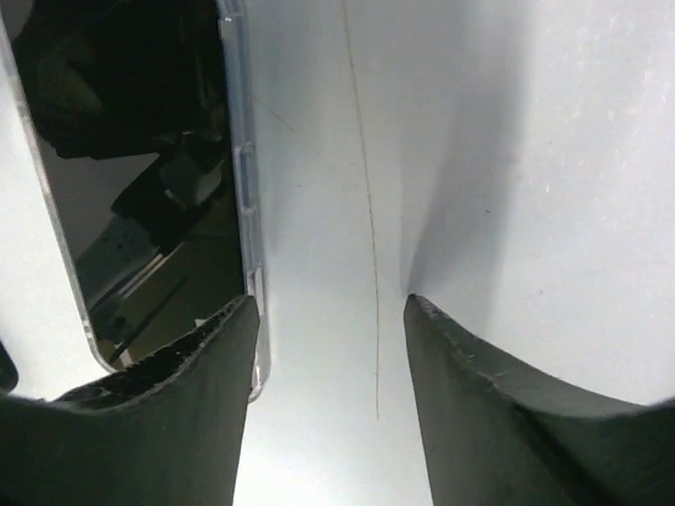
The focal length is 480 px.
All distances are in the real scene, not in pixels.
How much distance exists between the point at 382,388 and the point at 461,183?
8.4cm

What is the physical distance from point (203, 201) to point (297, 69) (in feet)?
0.166

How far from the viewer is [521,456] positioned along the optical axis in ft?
0.202

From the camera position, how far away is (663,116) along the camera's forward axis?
0.116 m

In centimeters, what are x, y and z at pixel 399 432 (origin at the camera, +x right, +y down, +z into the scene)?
(2.4, 7.0, 18.7)

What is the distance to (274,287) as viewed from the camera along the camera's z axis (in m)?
0.169

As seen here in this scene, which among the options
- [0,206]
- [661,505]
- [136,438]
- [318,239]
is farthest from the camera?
[0,206]

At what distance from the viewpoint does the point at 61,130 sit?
149mm

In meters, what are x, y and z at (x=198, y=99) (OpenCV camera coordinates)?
(-0.040, -0.044, 0.135)

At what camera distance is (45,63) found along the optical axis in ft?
0.457

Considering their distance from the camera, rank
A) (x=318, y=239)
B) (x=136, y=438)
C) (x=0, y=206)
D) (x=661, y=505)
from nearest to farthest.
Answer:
(x=661, y=505), (x=136, y=438), (x=318, y=239), (x=0, y=206)

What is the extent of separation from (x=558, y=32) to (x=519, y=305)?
0.256ft

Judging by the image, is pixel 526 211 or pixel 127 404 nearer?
pixel 127 404

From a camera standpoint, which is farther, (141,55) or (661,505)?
(141,55)

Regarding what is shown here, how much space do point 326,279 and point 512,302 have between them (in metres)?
0.060

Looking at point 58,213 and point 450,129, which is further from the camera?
point 58,213

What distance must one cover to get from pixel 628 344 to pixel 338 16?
129 millimetres

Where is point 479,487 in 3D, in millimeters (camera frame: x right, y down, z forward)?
(23, 39, 78)

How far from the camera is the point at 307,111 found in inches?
5.42

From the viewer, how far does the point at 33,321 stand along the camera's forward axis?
21.2cm

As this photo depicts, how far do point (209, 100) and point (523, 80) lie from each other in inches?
3.34

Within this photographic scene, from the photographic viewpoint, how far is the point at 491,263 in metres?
0.145

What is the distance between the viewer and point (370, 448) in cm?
19.5
